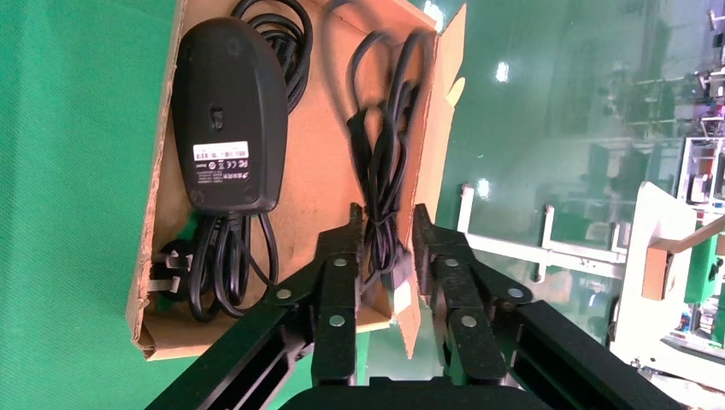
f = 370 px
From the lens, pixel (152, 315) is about 21.3 centimeters away.
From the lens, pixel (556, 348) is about 8.1 centimeters away.
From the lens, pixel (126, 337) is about 21.5 centimeters away.
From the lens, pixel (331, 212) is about 29.9 centimeters away.
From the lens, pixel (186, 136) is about 19.3 centimeters away.
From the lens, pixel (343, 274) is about 10.7 centimeters away.
